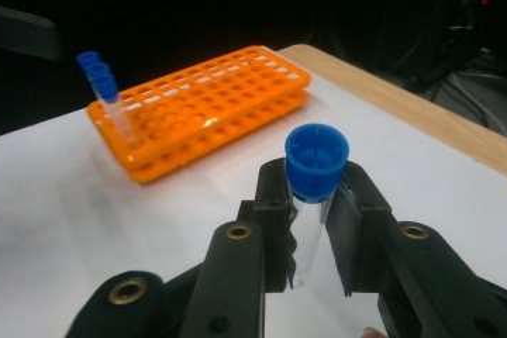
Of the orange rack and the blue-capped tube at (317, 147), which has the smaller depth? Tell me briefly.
The blue-capped tube is nearer the lens.
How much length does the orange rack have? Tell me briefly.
I'd guess 23.9cm.
